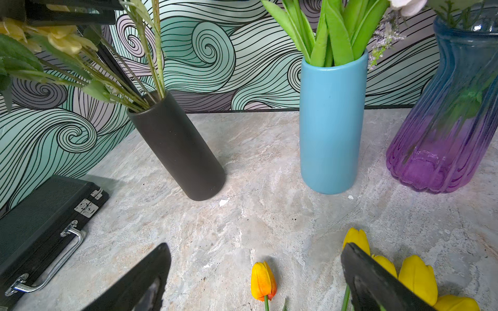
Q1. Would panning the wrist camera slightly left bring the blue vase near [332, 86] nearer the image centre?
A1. No

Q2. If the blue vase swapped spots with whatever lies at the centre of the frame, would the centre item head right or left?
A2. Right

